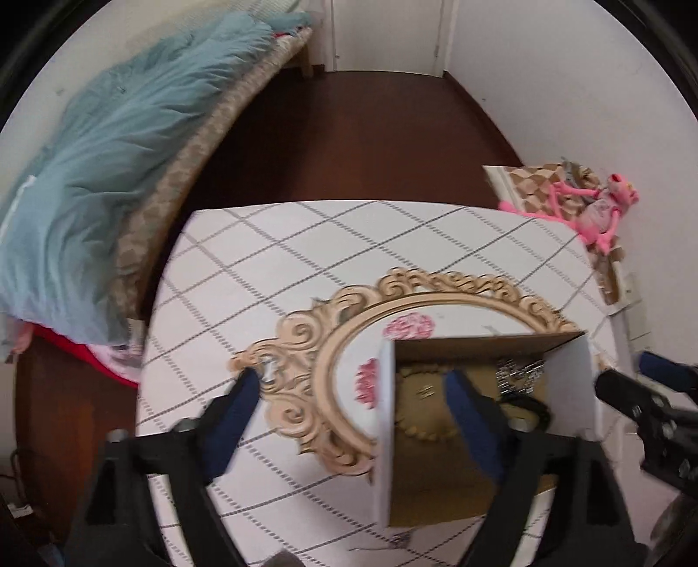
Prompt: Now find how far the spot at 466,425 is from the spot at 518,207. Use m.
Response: 0.711 m

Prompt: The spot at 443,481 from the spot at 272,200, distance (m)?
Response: 0.960 m

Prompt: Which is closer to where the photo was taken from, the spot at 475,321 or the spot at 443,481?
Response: the spot at 443,481

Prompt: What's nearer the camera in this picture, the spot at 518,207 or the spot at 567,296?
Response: the spot at 567,296

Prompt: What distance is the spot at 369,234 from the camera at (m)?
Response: 0.280 m

